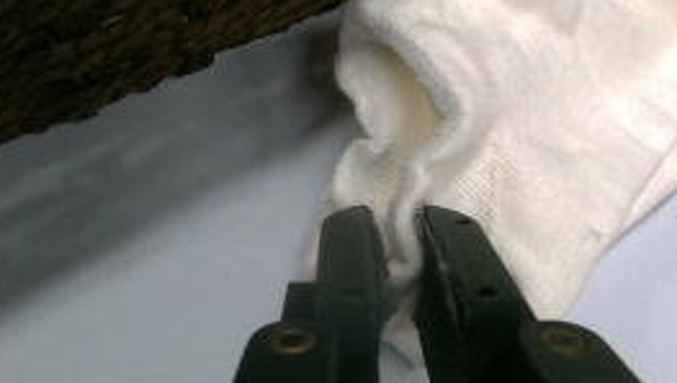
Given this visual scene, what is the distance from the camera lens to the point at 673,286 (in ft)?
0.488

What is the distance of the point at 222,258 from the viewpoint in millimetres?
121

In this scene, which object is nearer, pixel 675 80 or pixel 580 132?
pixel 580 132

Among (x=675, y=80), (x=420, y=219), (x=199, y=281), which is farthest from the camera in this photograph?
(x=675, y=80)

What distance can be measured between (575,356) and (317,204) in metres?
0.076

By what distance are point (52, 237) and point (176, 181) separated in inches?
1.09

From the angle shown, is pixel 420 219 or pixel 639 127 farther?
pixel 639 127

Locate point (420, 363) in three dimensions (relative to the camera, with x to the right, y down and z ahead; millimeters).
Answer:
(17, 35, 112)

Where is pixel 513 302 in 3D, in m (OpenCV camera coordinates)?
(0.022, 0.014, 0.070)

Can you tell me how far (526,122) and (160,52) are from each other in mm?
78

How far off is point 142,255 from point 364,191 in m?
0.049

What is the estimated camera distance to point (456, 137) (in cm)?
10.1

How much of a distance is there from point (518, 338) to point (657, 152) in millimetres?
88

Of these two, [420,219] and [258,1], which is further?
[258,1]

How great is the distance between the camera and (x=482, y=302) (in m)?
0.070

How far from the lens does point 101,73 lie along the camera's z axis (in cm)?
11.3

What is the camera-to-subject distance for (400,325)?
0.320 ft

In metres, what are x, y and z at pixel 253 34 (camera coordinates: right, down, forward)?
(-0.020, -0.037, 0.134)

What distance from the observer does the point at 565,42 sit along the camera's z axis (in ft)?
0.443

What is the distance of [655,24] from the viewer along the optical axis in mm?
157

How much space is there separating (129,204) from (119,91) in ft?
0.079

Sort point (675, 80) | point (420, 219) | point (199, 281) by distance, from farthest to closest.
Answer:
1. point (675, 80)
2. point (199, 281)
3. point (420, 219)

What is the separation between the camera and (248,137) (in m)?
0.134
